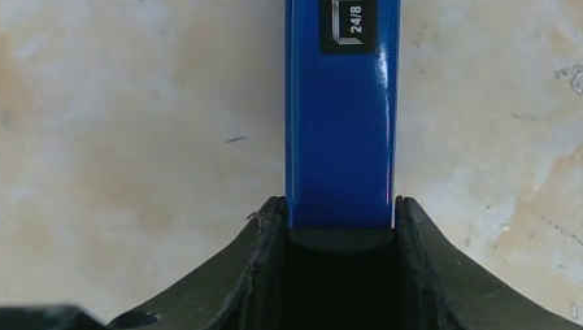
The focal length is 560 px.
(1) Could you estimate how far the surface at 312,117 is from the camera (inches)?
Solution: 4.9 inches or so.
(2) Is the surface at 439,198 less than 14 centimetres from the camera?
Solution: no
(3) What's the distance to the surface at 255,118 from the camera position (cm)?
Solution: Maybe 19.7 centimetres.
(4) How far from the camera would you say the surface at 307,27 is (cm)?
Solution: I'd say 12.2 centimetres.
